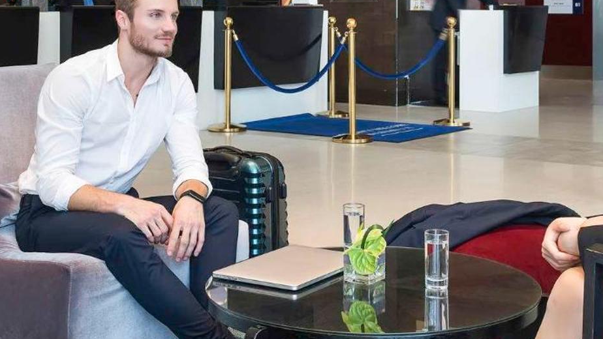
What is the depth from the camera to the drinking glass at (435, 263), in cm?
243.8
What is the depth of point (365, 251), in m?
2.53
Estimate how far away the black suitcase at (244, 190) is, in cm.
357.6
